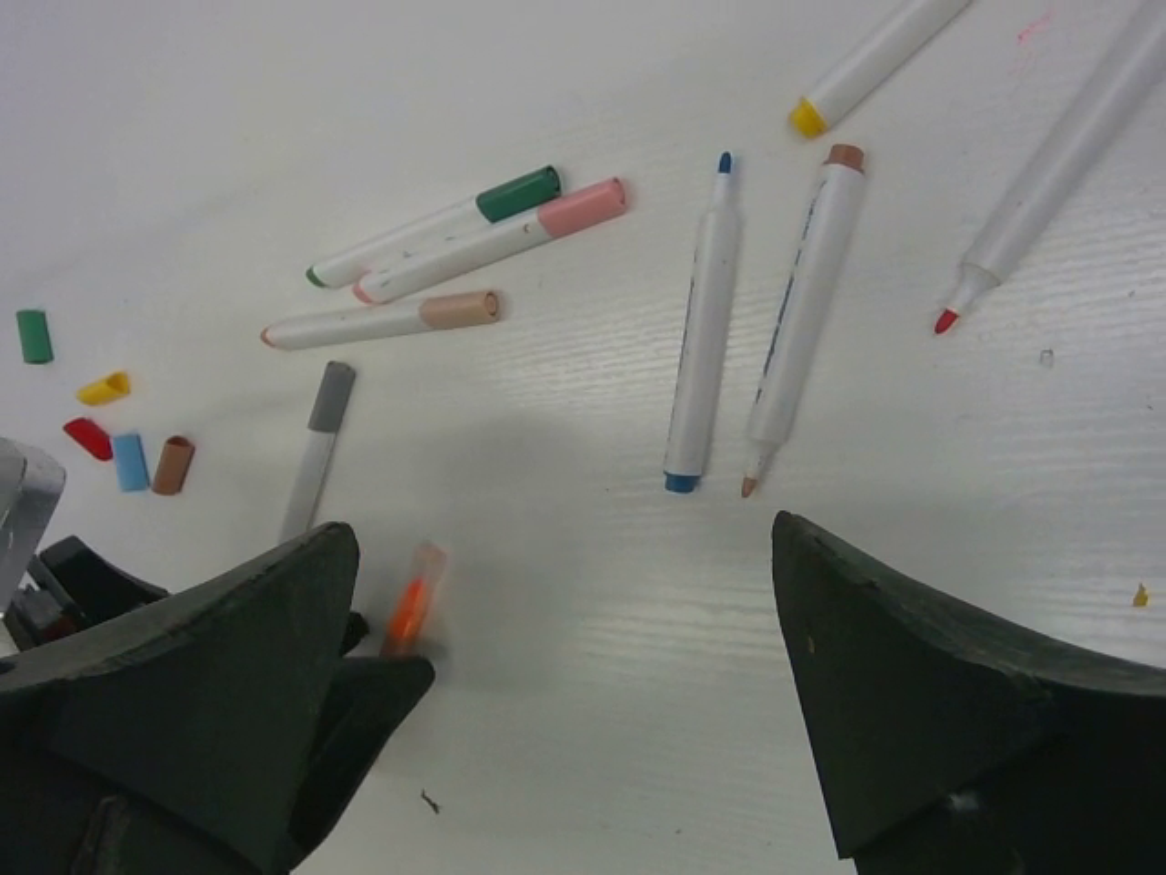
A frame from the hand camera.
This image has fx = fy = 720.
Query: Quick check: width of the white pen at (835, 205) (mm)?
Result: about 14mm
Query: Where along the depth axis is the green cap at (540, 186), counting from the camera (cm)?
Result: about 25.9cm
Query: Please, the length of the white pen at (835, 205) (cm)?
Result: about 11.4cm
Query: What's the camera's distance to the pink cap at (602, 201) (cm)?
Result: about 25.0cm
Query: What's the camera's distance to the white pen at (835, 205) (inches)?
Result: about 8.7in
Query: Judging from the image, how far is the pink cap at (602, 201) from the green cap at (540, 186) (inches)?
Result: about 1.0in
